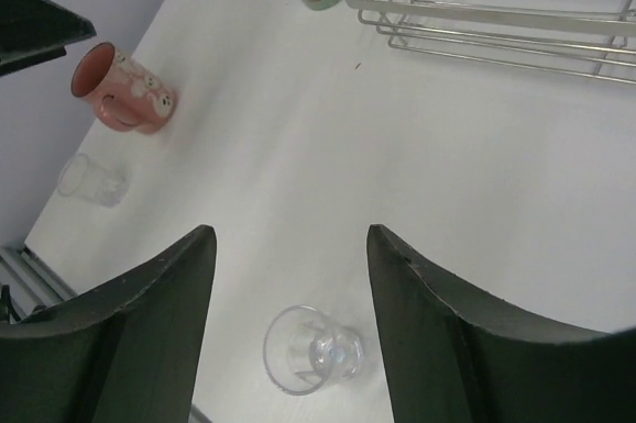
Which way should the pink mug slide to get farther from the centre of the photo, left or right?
Left.
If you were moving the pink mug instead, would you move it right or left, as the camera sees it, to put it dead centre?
Right.
